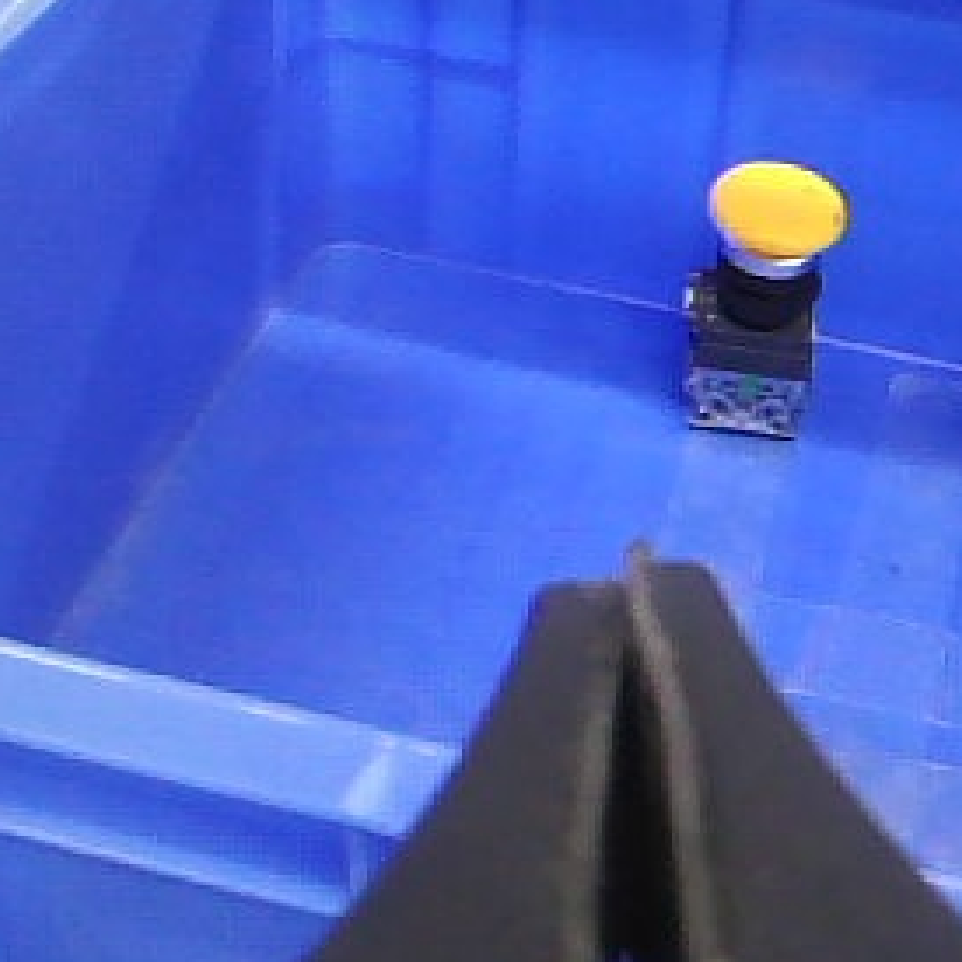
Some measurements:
Which way should the yellow button at column 781, row 211 slide to get closer to the centre of the photo, left or right? -> Left
If the robot turns its camera a little to the right, does the yellow button at column 781, row 211 move toward the middle of the view? -> Yes
